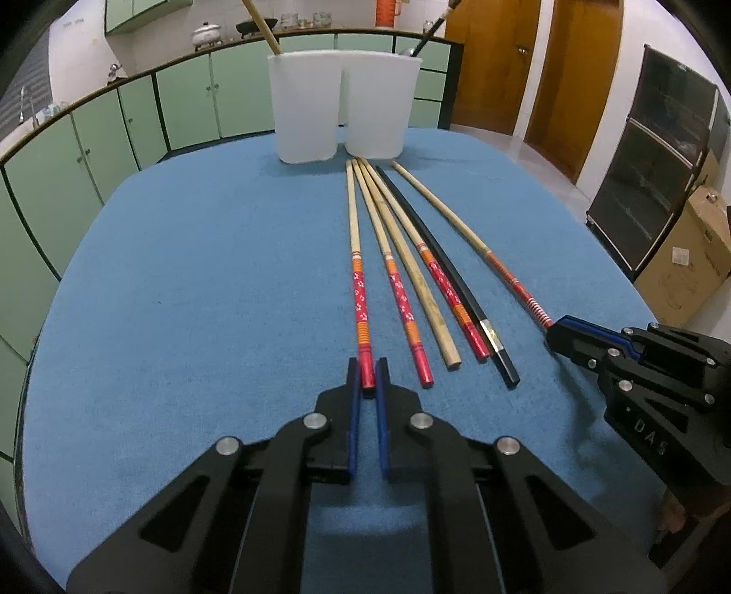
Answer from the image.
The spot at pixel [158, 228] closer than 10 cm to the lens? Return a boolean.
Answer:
False
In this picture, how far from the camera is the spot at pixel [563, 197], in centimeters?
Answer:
142.1 cm.
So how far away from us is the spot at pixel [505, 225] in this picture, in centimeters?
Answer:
21.9 cm.
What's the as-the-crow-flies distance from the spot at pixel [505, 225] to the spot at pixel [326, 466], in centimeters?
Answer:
23.0 cm.
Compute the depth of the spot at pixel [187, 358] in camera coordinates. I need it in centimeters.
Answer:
12.7 cm.
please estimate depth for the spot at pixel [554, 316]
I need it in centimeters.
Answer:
15.7 cm.
